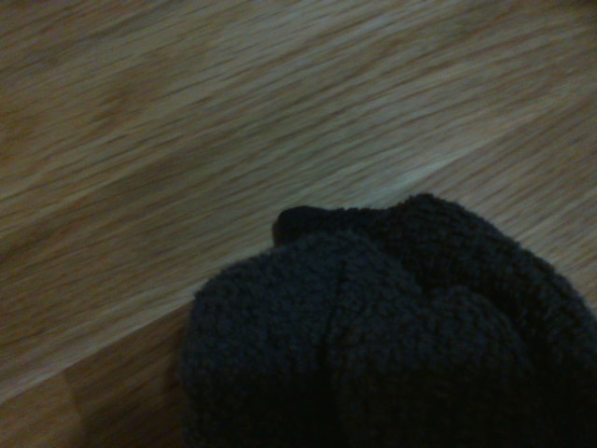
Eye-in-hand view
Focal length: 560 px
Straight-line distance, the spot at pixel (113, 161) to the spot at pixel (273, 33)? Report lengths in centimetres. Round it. Close to 6 cm.
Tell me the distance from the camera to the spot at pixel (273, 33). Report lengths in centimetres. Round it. Roughly 16 cm.
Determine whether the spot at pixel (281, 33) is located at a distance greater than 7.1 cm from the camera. yes
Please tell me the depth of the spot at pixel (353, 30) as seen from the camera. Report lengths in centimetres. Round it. I'd say 16 cm.
